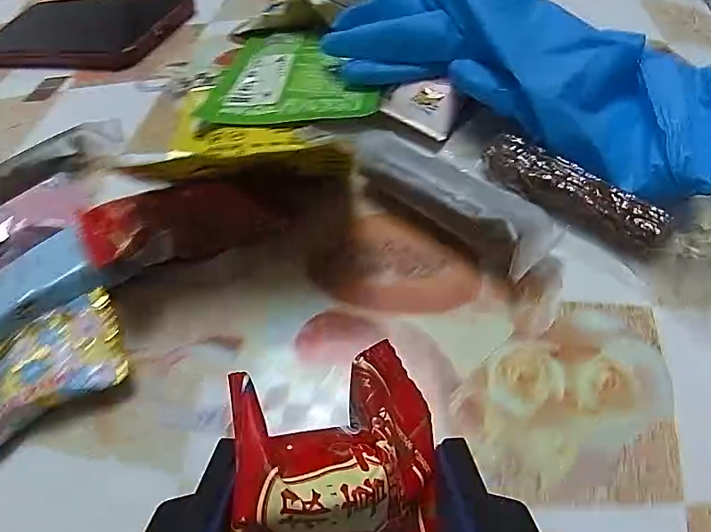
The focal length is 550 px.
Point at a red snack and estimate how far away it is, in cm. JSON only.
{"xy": [338, 492], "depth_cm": 9.7}
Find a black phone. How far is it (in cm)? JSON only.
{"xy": [85, 30], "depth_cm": 27.5}
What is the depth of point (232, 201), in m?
0.16
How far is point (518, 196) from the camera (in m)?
0.18
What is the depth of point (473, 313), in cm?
15.3
